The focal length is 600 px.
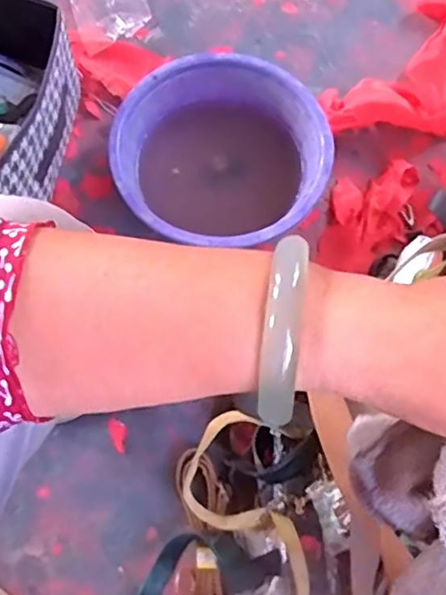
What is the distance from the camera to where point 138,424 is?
2.609 feet

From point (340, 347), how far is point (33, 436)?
10.11 inches

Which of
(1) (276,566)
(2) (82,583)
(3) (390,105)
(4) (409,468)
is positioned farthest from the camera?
(3) (390,105)

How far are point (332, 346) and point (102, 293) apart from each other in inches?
3.55

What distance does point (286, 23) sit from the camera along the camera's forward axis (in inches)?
38.66

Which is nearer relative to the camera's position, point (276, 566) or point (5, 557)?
point (276, 566)

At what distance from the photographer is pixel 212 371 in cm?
23.3

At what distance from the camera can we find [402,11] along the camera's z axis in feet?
3.257

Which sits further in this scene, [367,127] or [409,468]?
[367,127]

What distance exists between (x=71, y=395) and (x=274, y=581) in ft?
1.620

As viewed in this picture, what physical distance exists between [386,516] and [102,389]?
0.414 ft

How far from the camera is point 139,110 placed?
0.812m

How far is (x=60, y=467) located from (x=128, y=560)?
13.5cm

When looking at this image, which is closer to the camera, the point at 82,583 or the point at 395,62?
the point at 82,583

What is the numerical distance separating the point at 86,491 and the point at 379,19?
86.2cm

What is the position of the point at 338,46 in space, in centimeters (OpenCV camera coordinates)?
(19.1, -41.4, 95.8)

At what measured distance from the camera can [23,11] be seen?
783 millimetres

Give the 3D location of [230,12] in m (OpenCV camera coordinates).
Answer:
(0.013, -0.489, 0.979)

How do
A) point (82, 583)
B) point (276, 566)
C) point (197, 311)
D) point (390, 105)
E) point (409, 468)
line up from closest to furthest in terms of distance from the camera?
point (197, 311), point (409, 468), point (276, 566), point (82, 583), point (390, 105)

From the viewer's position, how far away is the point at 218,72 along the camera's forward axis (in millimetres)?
828

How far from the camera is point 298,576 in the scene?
0.626 metres

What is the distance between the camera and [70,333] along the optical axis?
0.236 meters

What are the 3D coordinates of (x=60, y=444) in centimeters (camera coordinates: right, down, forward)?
(-20.4, 18.2, 76.7)
